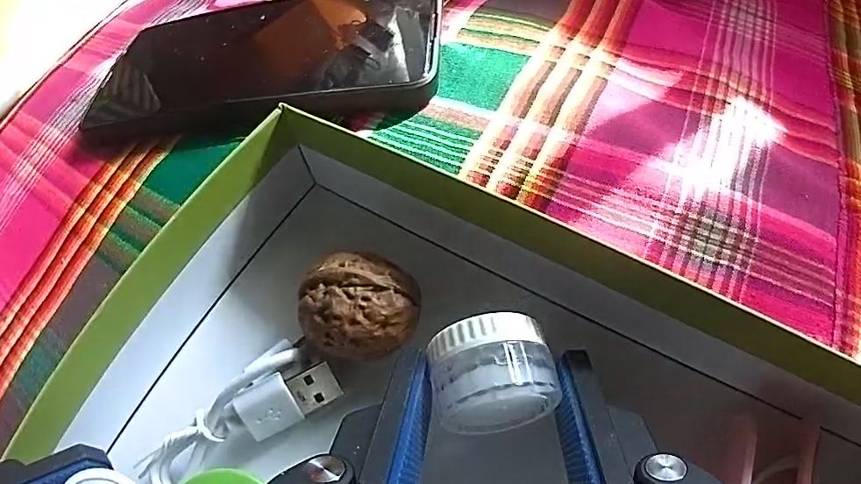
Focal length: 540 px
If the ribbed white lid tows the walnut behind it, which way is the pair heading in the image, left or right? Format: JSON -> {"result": "right"}
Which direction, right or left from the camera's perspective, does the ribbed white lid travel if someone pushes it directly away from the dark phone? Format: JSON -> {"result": "right"}
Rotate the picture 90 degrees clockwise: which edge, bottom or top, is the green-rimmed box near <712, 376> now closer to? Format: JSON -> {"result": "bottom"}
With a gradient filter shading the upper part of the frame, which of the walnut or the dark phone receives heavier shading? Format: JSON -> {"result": "the dark phone"}
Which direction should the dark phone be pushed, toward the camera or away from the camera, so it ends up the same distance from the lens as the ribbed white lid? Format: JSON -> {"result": "toward the camera"}
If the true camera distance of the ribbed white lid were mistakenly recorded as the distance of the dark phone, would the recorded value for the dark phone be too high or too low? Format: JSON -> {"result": "too low"}
